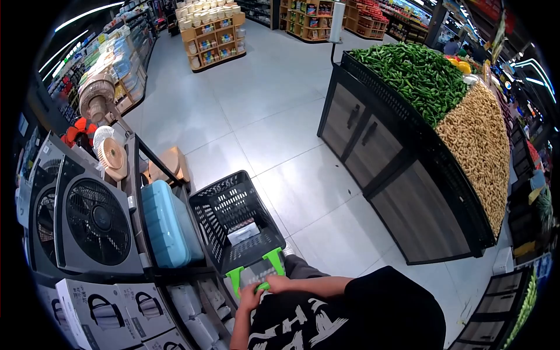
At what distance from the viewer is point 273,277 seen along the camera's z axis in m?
0.568

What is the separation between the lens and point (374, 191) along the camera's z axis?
1.410 metres

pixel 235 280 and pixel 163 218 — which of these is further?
pixel 163 218

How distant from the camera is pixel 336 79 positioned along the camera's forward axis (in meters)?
1.182

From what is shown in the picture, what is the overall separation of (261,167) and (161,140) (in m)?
1.521

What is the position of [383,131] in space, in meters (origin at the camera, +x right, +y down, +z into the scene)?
(0.609, -0.290, 1.036)

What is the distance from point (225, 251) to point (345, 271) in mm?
984

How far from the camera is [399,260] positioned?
1315 mm

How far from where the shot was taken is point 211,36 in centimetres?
219.9

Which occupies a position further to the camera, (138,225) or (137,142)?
(137,142)

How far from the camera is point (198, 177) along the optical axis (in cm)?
166.3

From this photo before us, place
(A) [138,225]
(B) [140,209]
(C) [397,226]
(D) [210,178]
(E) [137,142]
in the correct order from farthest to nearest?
(D) [210,178]
(C) [397,226]
(E) [137,142]
(B) [140,209]
(A) [138,225]

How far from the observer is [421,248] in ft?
3.577

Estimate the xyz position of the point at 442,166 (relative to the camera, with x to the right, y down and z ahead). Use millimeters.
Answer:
(844, -58, 728)

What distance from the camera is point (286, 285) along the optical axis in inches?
20.42

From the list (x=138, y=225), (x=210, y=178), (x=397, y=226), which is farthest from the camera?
(x=210, y=178)

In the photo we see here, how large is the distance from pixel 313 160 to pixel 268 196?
0.559 meters

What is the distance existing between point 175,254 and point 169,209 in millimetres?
267

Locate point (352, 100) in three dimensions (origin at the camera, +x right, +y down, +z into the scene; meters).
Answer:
(0.439, -0.539, 1.152)

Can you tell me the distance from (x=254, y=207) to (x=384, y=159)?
3.382 ft

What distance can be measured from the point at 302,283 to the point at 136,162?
952 millimetres

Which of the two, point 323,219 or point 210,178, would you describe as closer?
point 323,219

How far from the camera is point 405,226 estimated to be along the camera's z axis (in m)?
1.200
